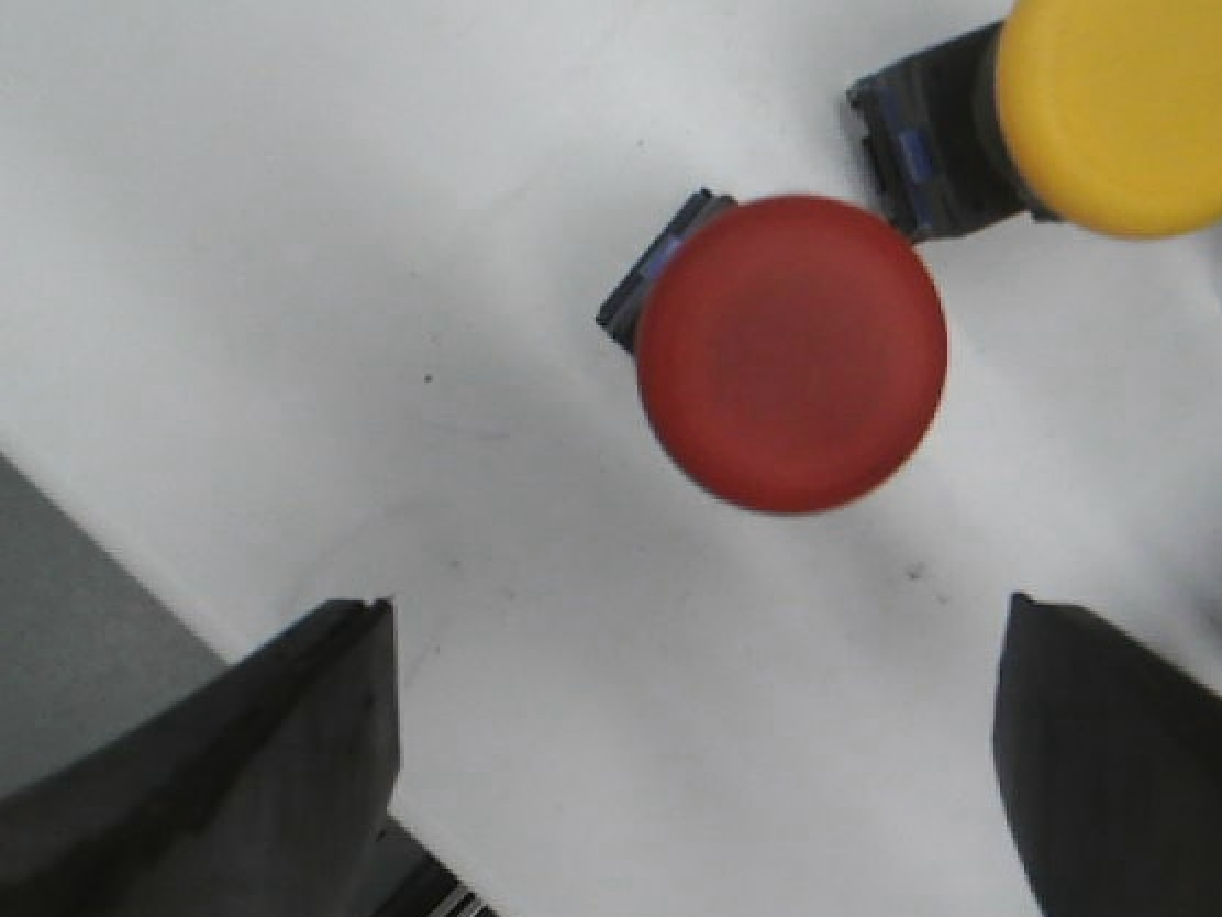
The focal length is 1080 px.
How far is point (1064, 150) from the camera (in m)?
0.129
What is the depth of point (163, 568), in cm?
19.8
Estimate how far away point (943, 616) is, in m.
0.218
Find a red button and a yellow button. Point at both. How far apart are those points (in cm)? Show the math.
Red button: pixel (794, 335), depth ≈ 13.0 cm
Yellow button: pixel (1150, 60), depth ≈ 12.9 cm
Difference across the image ≈ 5.3 cm
Depth difference = 13.0 - 12.9 = 0.1 cm
Straight-line distance = √(difference across the image² + depth difference²) = √(5.3² + 0.1²) = 5.3 cm
